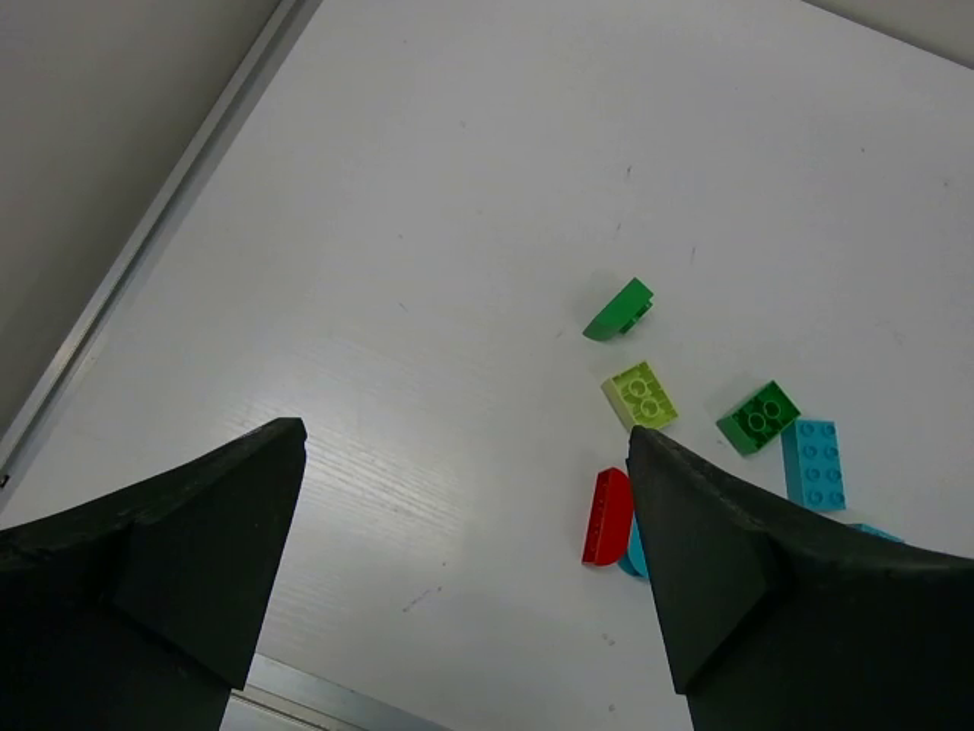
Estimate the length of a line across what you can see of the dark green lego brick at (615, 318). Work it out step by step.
Actual span ≈ 5.2 cm
Opposite edges: (595, 339), (647, 288)
Span in pixels = √((647 - 595)² + (339 - 288)²) = 73 px
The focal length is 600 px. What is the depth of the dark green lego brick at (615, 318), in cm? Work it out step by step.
Depth = focal length × actual span / span in pixels = 600 × 5.2 / 73 = 42.7 cm
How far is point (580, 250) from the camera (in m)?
0.468
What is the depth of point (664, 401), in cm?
42.0
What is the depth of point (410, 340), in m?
0.430
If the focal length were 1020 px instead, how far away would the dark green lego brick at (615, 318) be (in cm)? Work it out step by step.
Depth = focal length × actual span / span in pixels = 1020 × 5.2 / 73 = 72.7 cm
